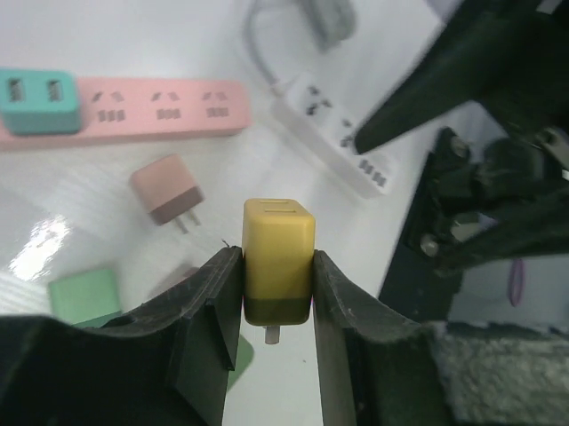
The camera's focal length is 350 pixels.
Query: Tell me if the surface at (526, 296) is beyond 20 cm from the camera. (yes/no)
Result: Yes.
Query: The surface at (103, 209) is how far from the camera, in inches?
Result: 10.6 in.
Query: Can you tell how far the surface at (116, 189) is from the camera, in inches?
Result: 10.8 in.
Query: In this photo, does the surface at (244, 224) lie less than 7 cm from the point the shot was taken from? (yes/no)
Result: No.
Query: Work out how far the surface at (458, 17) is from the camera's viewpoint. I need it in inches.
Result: 5.5 in.
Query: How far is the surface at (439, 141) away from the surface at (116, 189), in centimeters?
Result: 41.6 cm.
